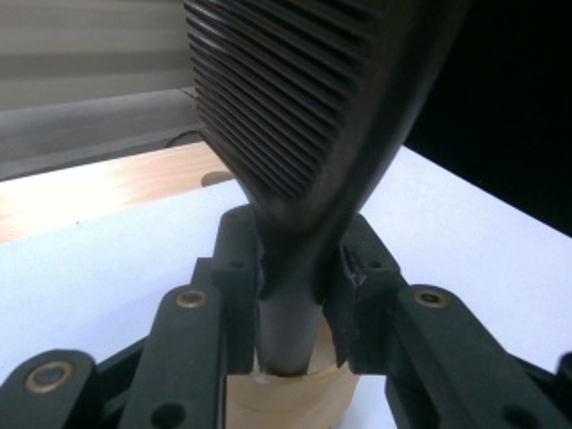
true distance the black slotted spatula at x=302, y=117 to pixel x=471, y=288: 295 mm
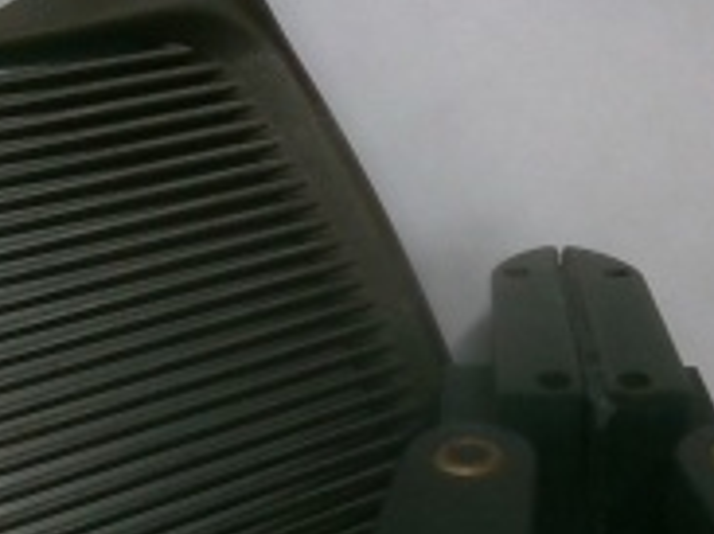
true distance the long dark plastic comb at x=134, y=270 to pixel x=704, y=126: 90 mm
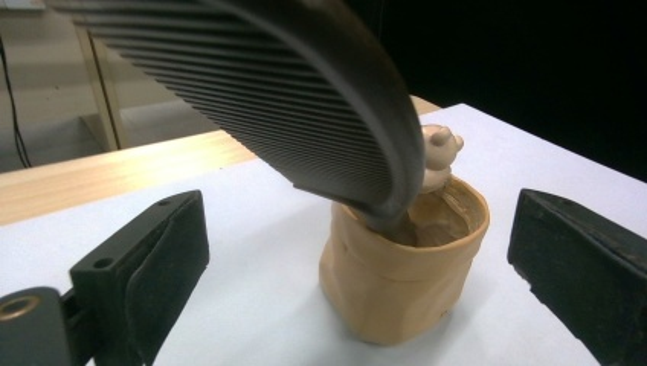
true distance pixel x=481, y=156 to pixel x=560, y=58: 729 mm
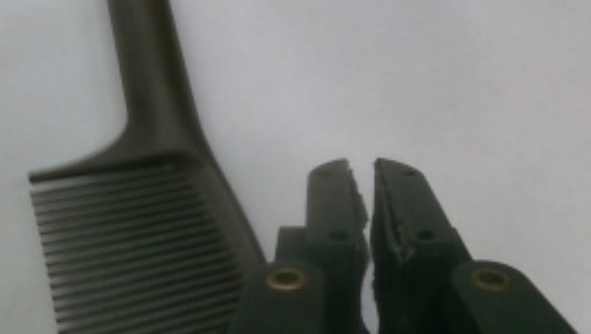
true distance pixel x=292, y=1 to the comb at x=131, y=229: 106 mm
